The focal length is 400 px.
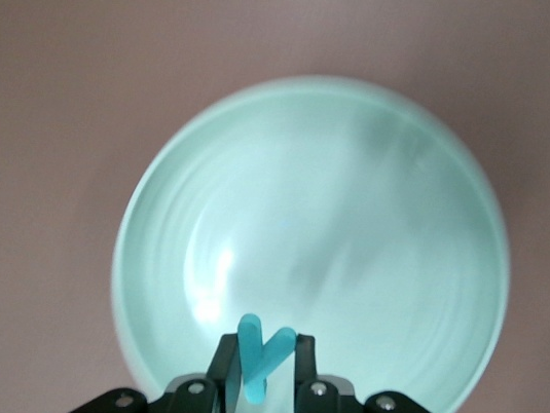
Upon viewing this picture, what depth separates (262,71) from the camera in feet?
0.73

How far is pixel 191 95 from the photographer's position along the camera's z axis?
225 mm

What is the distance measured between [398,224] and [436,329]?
6.2 centimetres

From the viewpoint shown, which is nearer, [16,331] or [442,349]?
[442,349]

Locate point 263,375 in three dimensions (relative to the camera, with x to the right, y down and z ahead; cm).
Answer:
(-0.4, 6.4, 15.0)

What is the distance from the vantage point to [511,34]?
0.22m

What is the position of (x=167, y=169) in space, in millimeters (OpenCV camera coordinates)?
(-55, -19, 206)

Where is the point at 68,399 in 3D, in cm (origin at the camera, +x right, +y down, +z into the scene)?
(-12.0, 11.2, 23.3)

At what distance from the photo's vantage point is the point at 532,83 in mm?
216

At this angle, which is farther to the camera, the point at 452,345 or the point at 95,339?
the point at 95,339

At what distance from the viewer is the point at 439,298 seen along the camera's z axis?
21.4cm

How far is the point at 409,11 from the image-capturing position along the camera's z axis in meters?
0.22

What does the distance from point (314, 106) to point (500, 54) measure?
11.1cm

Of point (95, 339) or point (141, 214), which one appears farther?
point (95, 339)

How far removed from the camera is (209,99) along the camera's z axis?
22.5 centimetres

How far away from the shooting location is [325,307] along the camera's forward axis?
0.717 feet

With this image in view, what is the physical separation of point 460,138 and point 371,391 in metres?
0.15

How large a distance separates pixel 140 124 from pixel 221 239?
7.9cm

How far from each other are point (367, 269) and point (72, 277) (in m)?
0.17

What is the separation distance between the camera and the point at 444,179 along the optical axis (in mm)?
206

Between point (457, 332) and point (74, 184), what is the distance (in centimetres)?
22.8
